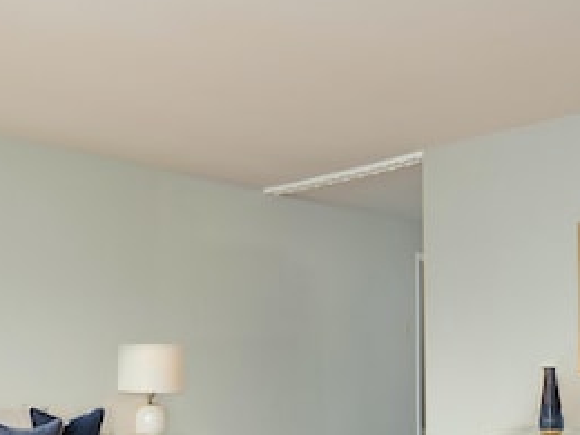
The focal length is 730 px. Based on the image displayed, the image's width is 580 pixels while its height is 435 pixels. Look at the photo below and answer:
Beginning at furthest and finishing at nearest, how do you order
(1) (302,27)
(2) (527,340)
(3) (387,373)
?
(3) (387,373), (2) (527,340), (1) (302,27)

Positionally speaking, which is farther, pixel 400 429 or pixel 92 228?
pixel 400 429

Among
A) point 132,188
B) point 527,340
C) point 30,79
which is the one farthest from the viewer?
point 132,188

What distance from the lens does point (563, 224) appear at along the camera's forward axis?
4221mm

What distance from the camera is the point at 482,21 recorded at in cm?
299

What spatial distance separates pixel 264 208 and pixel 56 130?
6.58ft

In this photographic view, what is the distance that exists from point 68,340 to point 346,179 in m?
2.35

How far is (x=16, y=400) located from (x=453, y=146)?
3.19m

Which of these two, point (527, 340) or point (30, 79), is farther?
point (527, 340)

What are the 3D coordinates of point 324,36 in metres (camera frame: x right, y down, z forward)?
(0.14, -0.73, 3.14)

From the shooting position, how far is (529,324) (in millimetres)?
4281

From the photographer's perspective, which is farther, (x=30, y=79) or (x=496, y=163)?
(x=496, y=163)

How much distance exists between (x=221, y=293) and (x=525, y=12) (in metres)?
3.32

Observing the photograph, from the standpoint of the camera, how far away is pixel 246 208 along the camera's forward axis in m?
5.87

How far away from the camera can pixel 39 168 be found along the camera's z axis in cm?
470

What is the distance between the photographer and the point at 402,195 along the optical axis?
20.3 ft

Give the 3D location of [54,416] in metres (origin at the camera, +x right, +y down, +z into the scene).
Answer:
(-1.44, 1.21, 4.29)

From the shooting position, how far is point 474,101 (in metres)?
3.97

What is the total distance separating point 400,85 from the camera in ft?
12.2

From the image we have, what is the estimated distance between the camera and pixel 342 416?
250 inches

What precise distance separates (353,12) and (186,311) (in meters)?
3.03

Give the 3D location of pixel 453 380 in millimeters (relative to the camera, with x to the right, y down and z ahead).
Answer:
(1051, 1053, 4592)

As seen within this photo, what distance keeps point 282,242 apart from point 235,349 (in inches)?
39.7
